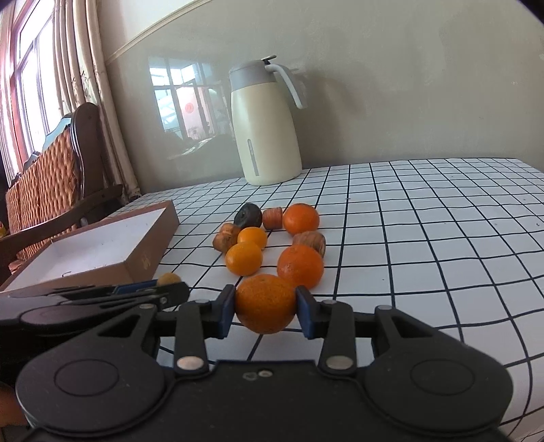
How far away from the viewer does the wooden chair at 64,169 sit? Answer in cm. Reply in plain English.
The wooden chair at 64,169 lies at roughly 67.6 centimeters from the camera.
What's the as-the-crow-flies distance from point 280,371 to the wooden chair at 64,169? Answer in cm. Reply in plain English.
Straight-line distance, point 280,371 to the wooden chair at 64,169: 99.4 centimeters.
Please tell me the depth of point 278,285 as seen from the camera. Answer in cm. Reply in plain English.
From where the picture was taken, point 278,285 is about 12.4 centimeters away.
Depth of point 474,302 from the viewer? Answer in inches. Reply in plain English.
The estimated depth of point 474,302 from the camera is 5.5 inches.
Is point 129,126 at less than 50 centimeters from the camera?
No.
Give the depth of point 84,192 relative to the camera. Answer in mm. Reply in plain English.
Point 84,192 is at a depth of 676 millimeters.
